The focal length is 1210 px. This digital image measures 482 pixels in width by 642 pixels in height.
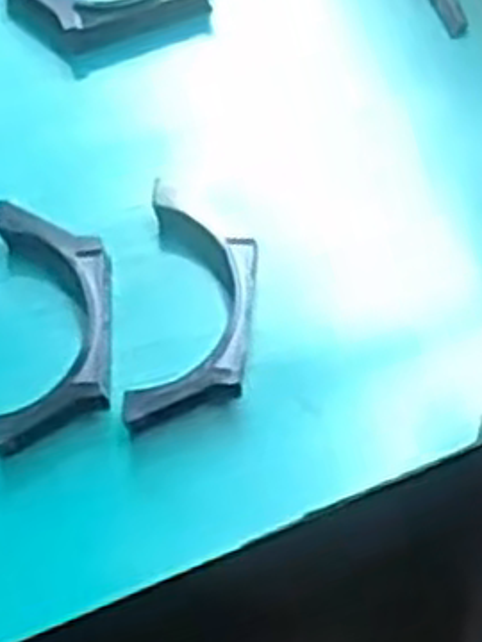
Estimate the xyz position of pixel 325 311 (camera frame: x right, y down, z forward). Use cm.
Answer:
(3.3, -0.4, 47.0)

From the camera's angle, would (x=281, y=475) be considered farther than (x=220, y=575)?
No

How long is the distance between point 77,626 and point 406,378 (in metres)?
0.564

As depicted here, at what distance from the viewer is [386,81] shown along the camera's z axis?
1.620 ft

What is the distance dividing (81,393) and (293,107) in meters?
0.149

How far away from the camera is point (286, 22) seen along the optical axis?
508 mm

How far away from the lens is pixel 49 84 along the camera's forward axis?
0.504 metres

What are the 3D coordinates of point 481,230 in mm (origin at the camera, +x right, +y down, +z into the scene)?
(95, -36, 474)

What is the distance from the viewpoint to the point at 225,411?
0.456 meters

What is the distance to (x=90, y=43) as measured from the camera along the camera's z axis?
0.492 meters

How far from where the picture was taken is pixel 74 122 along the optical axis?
0.498 metres

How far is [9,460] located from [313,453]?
11.0 centimetres

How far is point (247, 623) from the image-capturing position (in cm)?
98.0

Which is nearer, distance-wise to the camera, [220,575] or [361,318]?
[361,318]

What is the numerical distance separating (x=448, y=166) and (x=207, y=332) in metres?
0.119

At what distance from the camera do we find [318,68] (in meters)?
0.500

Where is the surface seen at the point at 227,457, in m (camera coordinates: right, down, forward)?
(-0.005, 0.051, 0.454)

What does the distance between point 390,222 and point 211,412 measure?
0.343ft

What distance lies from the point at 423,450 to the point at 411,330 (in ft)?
0.154

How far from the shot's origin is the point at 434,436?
0.454m
